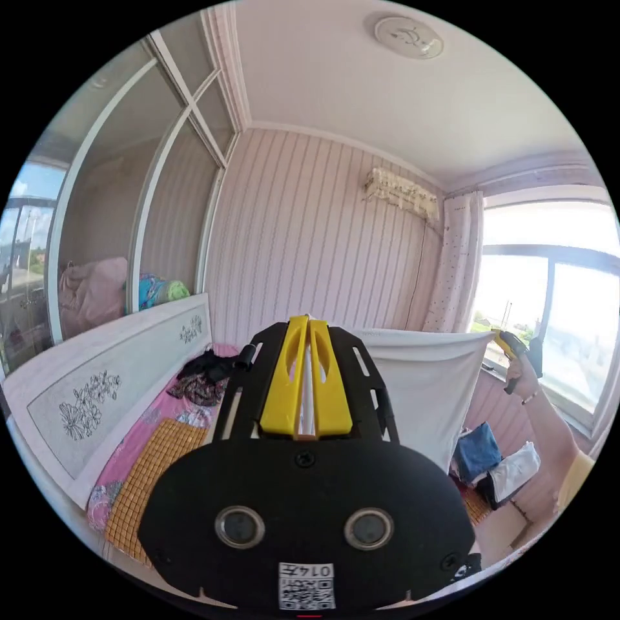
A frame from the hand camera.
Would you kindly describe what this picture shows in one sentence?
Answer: A black gripper with yellow fingers and a person's hand holding another yellow tool stretch out a white cloth above a bed in a bright room with pink striped walls, with clothes lying nearby.
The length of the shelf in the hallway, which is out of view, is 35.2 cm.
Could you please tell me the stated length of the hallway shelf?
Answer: The hallway shelf is 35.2 cm long.
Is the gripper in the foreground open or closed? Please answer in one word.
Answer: Closed
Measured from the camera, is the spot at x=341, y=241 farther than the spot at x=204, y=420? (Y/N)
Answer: Y
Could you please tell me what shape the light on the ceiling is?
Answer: The ceiling light is round.
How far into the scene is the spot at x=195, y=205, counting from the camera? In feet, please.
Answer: That's 4.4 feet.
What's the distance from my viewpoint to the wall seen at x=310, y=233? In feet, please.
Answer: It's roughly 5.4 feet from the lens.
